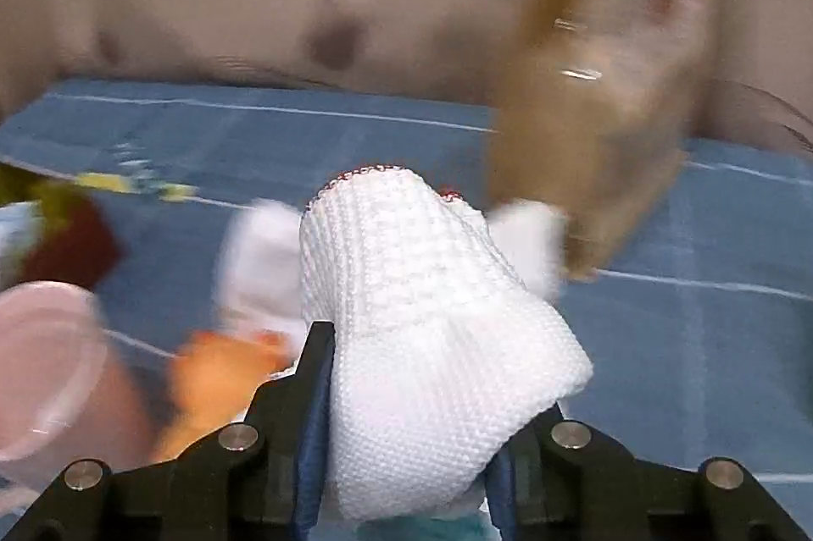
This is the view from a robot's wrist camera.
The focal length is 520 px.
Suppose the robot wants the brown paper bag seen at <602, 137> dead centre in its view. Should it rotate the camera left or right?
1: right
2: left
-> 1
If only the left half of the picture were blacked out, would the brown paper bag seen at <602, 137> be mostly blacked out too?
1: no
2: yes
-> 1
